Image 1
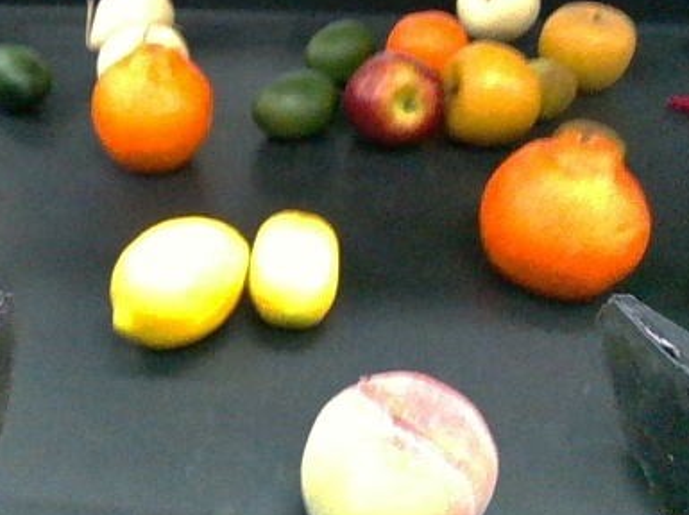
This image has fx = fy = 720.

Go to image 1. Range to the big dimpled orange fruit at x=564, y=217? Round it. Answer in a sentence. The distance between the lens and the big dimpled orange fruit at x=564, y=217 is 42 centimeters.
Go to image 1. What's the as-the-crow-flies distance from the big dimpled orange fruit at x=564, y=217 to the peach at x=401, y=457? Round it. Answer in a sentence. The distance from the big dimpled orange fruit at x=564, y=217 to the peach at x=401, y=457 is 21 centimeters.
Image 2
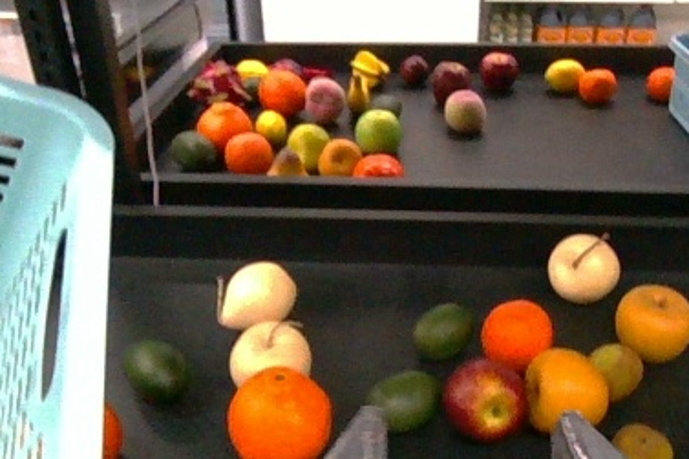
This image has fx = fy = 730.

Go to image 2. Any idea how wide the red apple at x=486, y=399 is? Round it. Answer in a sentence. The estimated width of the red apple at x=486, y=399 is 8 centimeters.
